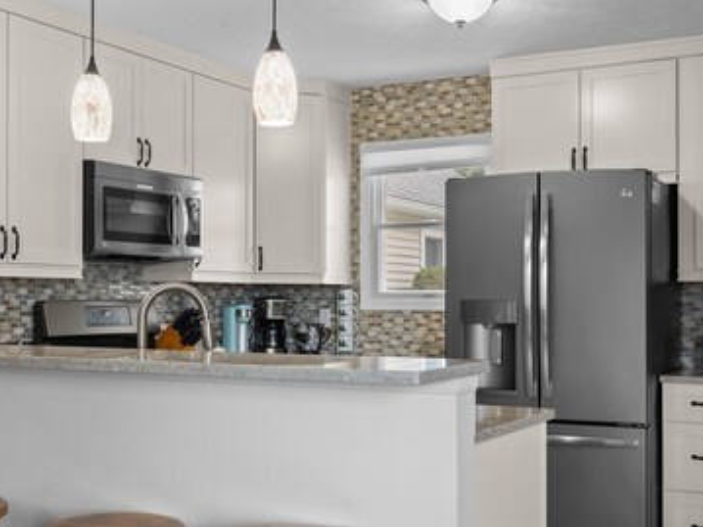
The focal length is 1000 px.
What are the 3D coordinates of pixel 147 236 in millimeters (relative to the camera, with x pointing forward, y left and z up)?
(4464, 904, 121)

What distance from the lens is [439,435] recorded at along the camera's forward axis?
7.41 ft

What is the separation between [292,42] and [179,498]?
8.25ft

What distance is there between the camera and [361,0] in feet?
12.9

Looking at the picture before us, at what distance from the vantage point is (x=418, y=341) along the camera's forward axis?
541 centimetres

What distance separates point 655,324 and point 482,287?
2.44 feet

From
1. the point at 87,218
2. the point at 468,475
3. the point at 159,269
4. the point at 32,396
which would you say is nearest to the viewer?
the point at 468,475

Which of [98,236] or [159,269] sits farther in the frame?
[159,269]

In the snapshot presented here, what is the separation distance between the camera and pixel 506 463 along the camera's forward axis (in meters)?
2.56

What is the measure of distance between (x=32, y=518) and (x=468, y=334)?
2.18m

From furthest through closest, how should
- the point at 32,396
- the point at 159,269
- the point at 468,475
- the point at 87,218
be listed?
1. the point at 159,269
2. the point at 87,218
3. the point at 32,396
4. the point at 468,475

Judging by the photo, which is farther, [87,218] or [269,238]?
[269,238]

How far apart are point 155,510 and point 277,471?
39cm

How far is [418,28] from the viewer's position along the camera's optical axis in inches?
169

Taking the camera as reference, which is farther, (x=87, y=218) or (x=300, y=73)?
(x=300, y=73)

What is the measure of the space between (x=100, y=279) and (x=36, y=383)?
1982 millimetres

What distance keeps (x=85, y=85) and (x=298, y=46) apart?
1990mm

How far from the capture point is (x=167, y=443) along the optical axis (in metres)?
2.61

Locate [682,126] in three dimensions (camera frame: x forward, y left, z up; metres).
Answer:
(4.52, -1.49, 0.62)

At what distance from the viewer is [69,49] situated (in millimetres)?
4136

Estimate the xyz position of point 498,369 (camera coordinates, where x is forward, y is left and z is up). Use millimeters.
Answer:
(4369, -640, -462)

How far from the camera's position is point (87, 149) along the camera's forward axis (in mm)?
4216

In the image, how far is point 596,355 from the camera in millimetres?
4205
